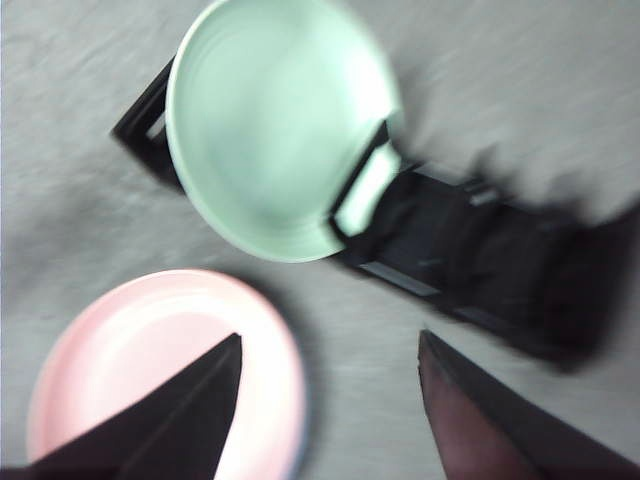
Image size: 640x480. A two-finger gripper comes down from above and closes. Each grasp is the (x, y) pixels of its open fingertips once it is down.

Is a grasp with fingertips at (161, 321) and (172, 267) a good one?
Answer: Yes

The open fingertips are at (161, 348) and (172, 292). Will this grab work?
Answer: No

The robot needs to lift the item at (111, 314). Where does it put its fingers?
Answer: [[163, 324], [170, 264]]

